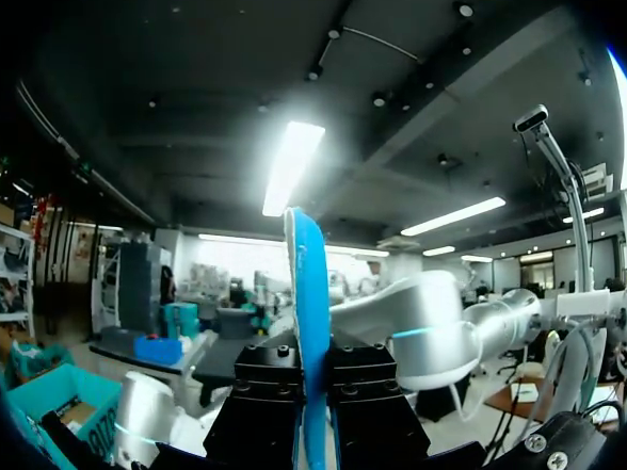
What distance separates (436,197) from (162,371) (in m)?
4.33

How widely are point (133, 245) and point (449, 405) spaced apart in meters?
3.13

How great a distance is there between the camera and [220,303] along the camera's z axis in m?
4.58

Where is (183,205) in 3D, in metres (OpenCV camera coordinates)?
(-3.274, -0.790, 5.013)

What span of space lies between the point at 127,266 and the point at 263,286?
121.5cm

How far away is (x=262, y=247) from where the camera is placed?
5533 millimetres

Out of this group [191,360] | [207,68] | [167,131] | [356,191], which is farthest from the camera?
[356,191]

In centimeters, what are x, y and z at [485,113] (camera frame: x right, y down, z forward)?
(187.1, -136.6, 165.5)

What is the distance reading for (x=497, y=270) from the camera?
4575 millimetres

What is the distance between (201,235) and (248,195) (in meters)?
1.98

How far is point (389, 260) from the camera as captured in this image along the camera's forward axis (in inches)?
213.10

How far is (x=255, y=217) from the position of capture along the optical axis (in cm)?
536.3

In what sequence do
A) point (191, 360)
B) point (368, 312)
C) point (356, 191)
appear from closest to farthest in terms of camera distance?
1. point (368, 312)
2. point (191, 360)
3. point (356, 191)

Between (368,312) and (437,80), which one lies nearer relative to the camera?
(368,312)

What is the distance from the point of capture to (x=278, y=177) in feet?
8.51

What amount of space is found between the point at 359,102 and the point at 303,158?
0.88m

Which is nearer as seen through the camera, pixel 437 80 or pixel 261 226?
pixel 437 80

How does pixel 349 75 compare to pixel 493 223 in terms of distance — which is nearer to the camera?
pixel 349 75

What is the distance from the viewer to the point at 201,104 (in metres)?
2.13

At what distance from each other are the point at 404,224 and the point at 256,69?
438.3 cm

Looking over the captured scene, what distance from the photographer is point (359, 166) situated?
9.142 feet

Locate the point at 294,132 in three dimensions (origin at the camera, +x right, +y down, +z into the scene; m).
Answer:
(-0.161, -0.886, 1.807)

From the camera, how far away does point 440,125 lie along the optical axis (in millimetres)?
2089
